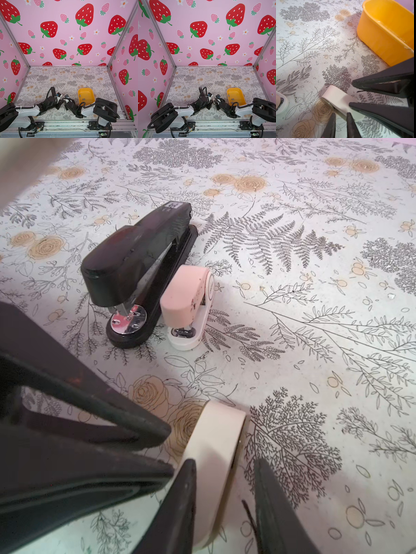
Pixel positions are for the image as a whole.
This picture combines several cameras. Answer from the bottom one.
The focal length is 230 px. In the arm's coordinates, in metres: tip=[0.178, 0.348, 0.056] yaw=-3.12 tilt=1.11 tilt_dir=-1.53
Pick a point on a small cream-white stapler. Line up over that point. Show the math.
Small cream-white stapler: pixel (221, 437)
Going straight down, the gripper lands at: (224, 477)
Gap right in the image ≈ -0.002 m
Gap up in the image ≈ 0.016 m
Image right, in the arm's axes = (cos(yaw), sin(yaw)) = (cos(-3.12), sin(-3.12)) = (-1.000, -0.022)
Image up, in the arm's axes = (-sin(yaw), cos(yaw)) = (0.022, -1.000)
Move = gap right × image right + gap up × image up = -0.002 × (-1.000, -0.022) + 0.016 × (0.022, -1.000) = (0.002, -0.016) m
Target = tip + move = (0.178, 0.348) + (0.002, -0.016) = (0.180, 0.332) m
Distance to move = √(0.002² + (-0.016)²) = 0.016 m
Lined up before the move (within 0.02 m)? 0.016 < 0.02, so yes
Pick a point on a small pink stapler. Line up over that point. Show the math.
Small pink stapler: pixel (186, 303)
Going straight down, the gripper lands at: (224, 477)
Gap right in the image ≈ -0.023 m
Gap up in the image ≈ 0.094 m
Image right, in the arm's axes = (cos(yaw), sin(yaw)) = (cos(-3.12), sin(-3.12)) = (-1.000, -0.022)
Image up, in the arm's axes = (-sin(yaw), cos(yaw)) = (0.022, -1.000)
Move = gap right × image right + gap up × image up = -0.023 × (-1.000, -0.022) + 0.094 × (0.022, -1.000) = (0.025, -0.093) m
Target = tip + move = (0.178, 0.348) + (0.025, -0.093) = (0.203, 0.255) m
Distance to move = √(0.025² + (-0.093)²) = 0.096 m
Lined up before the move (within 0.02 m)? 0.096 ≥ 0.02, so no
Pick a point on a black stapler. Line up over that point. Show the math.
Black stapler: pixel (134, 275)
Going straight down, the gripper lands at: (224, 477)
Gap right in the image ≈ -0.060 m
Gap up in the image ≈ 0.113 m
Image right, in the arm's axes = (cos(yaw), sin(yaw)) = (cos(-3.12), sin(-3.12)) = (-1.000, -0.022)
Image up, in the arm's axes = (-sin(yaw), cos(yaw)) = (0.022, -1.000)
Move = gap right × image right + gap up × image up = -0.060 × (-1.000, -0.022) + 0.113 × (0.022, -1.000) = (0.062, -0.112) m
Target = tip + move = (0.178, 0.348) + (0.062, -0.112) = (0.240, 0.236) m
Distance to move = √(0.062² + (-0.112)²) = 0.128 m
Lined up before the move (within 0.02 m)? 0.128 ≥ 0.02, so no
